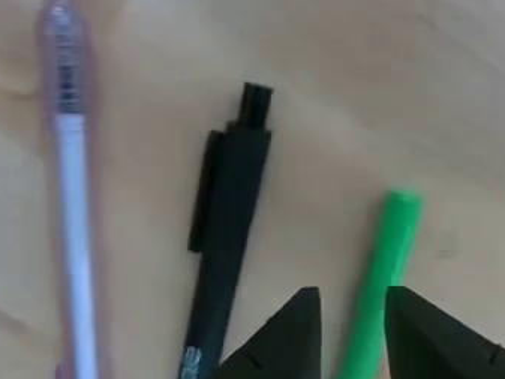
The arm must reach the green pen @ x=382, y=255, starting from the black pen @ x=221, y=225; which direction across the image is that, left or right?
right
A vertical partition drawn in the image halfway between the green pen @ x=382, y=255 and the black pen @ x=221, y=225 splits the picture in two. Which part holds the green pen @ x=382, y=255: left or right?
right
